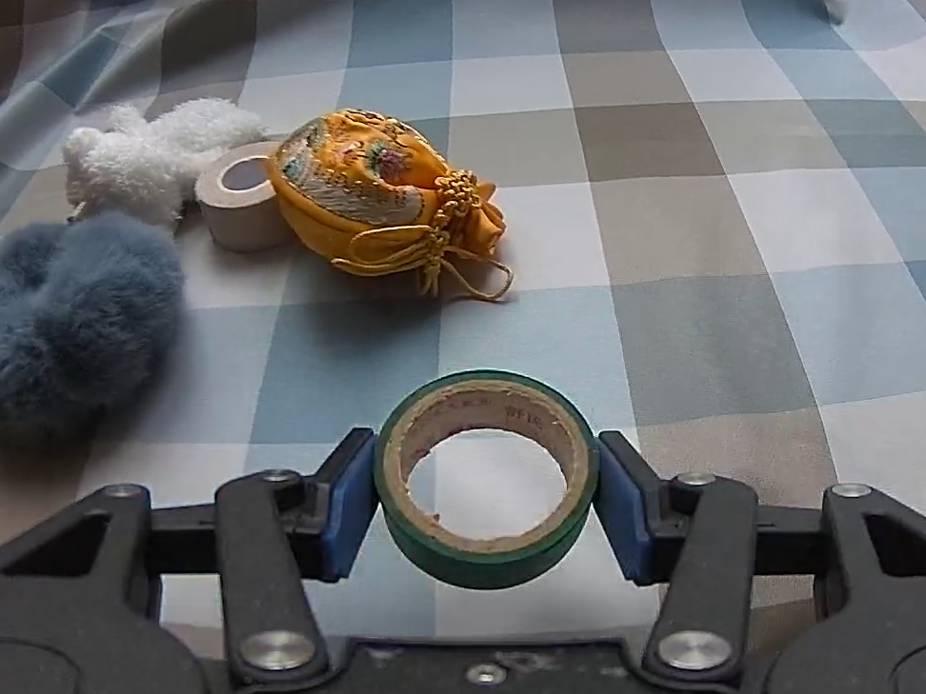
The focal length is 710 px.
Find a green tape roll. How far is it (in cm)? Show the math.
Location: (469, 400)
Edges: (375, 480), (596, 480)
Span in the image = 596 - 375 = 221 px
Real span: about 4.2 cm
Distance = focal length * real span / span in the image = 710 * 4.2 / 221 = 13.5 cm
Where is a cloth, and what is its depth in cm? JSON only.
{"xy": [850, 198], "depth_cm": 28.3}
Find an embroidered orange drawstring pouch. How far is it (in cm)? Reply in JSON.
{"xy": [368, 193], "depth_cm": 23.5}
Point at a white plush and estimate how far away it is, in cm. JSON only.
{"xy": [140, 168], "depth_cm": 27.2}
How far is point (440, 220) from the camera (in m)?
0.246
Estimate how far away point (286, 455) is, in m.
0.215
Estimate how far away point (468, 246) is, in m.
0.258
